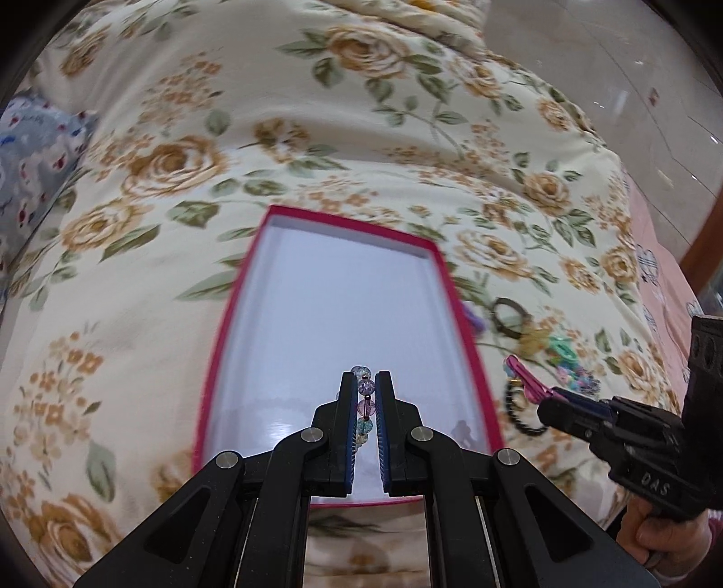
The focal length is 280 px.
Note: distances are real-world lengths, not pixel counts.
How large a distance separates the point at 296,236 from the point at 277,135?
0.239m

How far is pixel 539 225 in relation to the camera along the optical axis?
0.565 m

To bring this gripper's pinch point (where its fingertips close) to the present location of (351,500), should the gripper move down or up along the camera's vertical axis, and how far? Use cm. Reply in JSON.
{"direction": "down", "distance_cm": 9.1}

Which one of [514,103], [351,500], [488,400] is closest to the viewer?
[351,500]

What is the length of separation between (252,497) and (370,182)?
18.11 inches

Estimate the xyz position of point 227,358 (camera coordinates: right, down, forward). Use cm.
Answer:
(-10.4, 3.6, 18.7)

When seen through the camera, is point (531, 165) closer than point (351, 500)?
No

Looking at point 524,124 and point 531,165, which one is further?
point 531,165

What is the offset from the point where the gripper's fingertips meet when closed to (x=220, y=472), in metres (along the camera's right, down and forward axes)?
(-0.041, 0.011, -0.070)

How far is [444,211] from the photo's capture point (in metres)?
0.455

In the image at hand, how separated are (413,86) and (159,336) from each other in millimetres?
577

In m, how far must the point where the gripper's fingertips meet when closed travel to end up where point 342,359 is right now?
0.097

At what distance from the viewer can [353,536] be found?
0.143m

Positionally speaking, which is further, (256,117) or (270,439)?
(256,117)

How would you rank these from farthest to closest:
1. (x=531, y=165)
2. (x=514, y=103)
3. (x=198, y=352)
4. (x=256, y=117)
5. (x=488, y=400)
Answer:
(x=531, y=165), (x=514, y=103), (x=256, y=117), (x=488, y=400), (x=198, y=352)

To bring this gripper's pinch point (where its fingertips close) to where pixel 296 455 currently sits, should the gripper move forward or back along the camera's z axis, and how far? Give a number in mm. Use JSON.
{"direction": "back", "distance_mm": 60}

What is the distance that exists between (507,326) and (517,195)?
0.468 meters

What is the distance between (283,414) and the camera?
0.179 metres

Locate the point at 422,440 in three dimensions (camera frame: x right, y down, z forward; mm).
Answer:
(17, 39, 76)

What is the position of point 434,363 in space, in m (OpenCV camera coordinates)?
(0.064, 0.050, 0.251)

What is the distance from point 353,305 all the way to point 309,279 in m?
0.052

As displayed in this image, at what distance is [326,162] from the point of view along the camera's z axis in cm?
44.4

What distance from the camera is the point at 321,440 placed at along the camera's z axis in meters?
0.078

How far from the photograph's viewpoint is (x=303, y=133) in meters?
0.406

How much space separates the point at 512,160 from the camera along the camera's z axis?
0.553 meters

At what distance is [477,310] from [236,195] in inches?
14.37

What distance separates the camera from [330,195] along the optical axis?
1.288 feet
